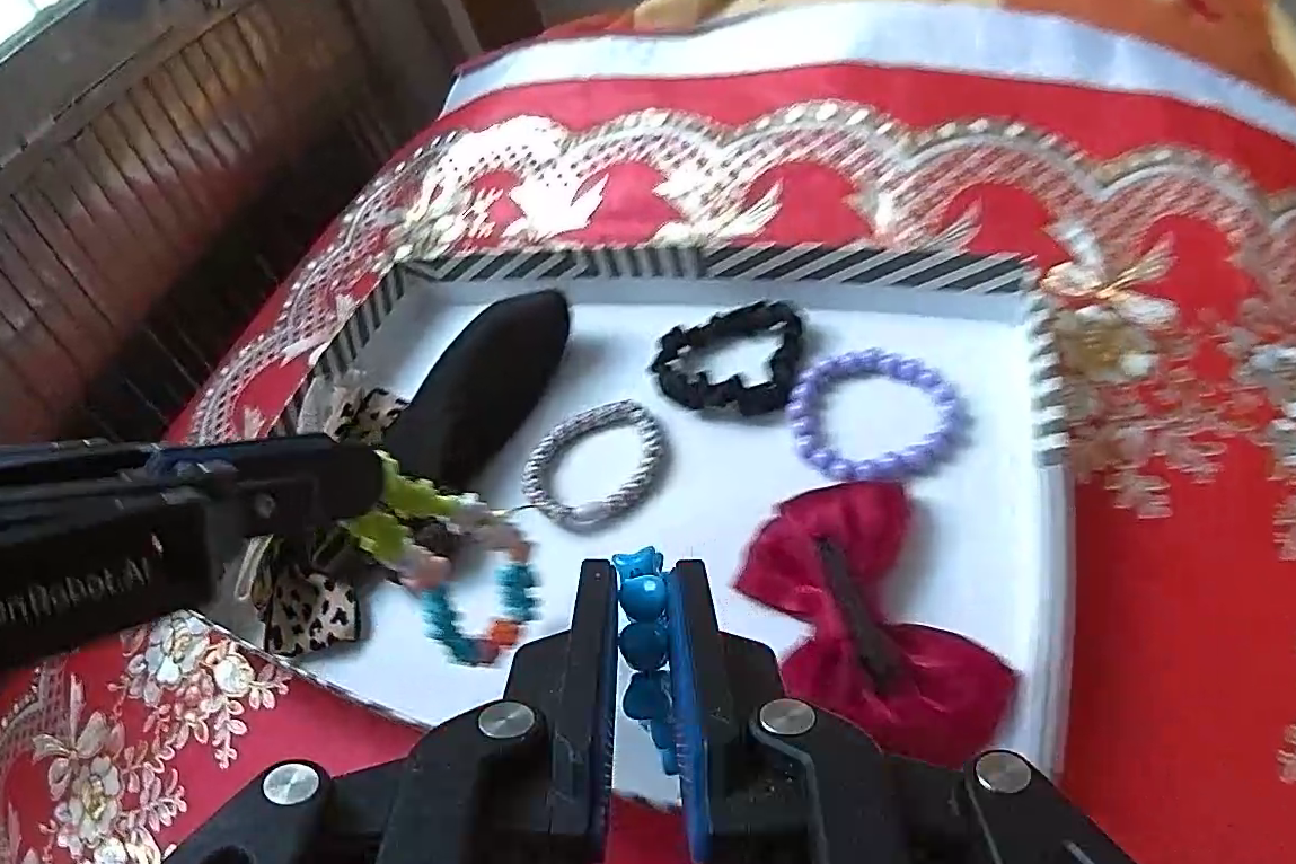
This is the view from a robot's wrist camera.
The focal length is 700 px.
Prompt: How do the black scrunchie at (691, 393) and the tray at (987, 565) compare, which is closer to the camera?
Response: The tray.

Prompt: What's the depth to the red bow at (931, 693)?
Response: 7in.

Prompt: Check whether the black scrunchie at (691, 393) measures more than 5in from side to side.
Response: No.

